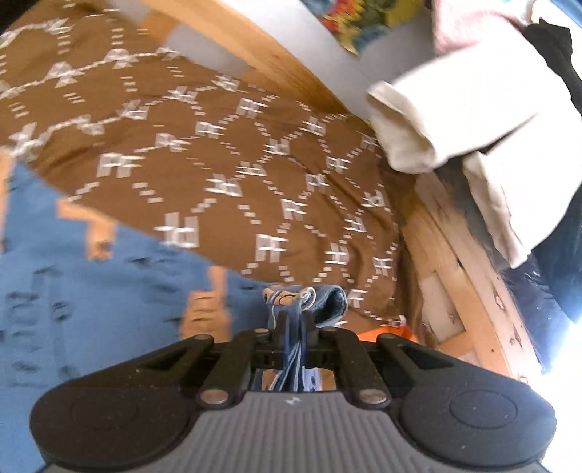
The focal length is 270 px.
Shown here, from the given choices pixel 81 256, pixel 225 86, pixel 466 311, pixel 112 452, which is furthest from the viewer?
pixel 466 311

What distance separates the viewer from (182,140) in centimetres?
27.7

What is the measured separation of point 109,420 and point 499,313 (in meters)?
0.588

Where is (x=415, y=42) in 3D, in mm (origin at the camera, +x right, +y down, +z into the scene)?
(291, -513, 462)

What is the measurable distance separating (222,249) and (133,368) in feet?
0.629

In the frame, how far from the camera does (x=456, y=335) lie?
0.474m

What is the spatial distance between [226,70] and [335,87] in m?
0.286

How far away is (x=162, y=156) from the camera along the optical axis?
0.773 feet

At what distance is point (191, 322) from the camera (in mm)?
191

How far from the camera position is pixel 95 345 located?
136mm

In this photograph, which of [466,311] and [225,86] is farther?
[466,311]

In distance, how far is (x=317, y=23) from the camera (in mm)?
384

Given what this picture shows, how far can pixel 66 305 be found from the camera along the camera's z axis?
0.129m

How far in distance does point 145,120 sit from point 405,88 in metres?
0.334

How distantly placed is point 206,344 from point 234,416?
0.037m

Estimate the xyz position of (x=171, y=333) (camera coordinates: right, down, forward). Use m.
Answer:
(-0.087, 0.056, 0.175)

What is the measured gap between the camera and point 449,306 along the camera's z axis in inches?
19.51

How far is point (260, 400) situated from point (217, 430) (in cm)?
1.4

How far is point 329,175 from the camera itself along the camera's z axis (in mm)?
394

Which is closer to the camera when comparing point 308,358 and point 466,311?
point 308,358

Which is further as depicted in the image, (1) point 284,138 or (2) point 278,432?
(1) point 284,138

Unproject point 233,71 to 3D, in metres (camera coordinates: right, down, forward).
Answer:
(-0.101, -0.301, 0.367)

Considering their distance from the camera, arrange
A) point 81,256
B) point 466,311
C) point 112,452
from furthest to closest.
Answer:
point 466,311 > point 81,256 > point 112,452
